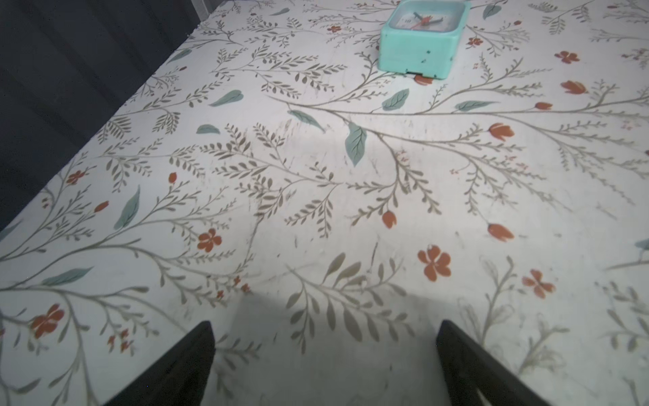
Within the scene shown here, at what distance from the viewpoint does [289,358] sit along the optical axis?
103 mm

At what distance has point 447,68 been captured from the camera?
0.182 metres

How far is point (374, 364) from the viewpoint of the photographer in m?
0.098

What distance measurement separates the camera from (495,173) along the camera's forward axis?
140mm

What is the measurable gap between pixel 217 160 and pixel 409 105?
6.07 inches

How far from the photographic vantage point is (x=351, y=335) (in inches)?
4.11

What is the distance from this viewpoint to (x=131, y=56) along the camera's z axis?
27.5 centimetres

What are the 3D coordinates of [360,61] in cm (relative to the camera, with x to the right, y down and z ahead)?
(3.5, -12.7, 21.8)

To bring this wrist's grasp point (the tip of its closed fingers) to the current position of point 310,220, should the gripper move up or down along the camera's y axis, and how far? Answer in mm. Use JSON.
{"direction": "up", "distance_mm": 40}

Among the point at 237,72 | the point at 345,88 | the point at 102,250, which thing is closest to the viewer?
the point at 102,250

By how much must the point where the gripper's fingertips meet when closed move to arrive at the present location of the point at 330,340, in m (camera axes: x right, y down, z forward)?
(0.003, 0.009, 0.009)

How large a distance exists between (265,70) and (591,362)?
0.283 m

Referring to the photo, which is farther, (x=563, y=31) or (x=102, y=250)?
(x=563, y=31)

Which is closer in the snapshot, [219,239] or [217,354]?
[217,354]

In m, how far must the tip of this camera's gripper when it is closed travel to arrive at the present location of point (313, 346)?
0.015

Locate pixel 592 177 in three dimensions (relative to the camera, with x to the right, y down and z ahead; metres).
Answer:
(0.156, -0.014, 0.132)

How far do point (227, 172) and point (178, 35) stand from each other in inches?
12.06

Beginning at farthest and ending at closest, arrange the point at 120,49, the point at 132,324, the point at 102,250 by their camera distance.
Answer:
the point at 120,49 → the point at 102,250 → the point at 132,324

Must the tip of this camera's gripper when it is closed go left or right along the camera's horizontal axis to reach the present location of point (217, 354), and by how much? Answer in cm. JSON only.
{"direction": "left", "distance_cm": 5.0}

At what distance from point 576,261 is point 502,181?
4.9cm

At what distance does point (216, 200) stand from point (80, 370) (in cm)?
9.9

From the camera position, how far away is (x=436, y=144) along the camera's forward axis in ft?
0.516

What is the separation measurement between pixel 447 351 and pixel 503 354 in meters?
0.029

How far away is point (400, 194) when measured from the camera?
0.459 ft

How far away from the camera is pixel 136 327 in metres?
0.116

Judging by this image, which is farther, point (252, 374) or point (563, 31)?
point (563, 31)

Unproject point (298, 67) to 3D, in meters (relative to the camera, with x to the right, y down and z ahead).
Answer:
(-0.025, -0.125, 0.225)
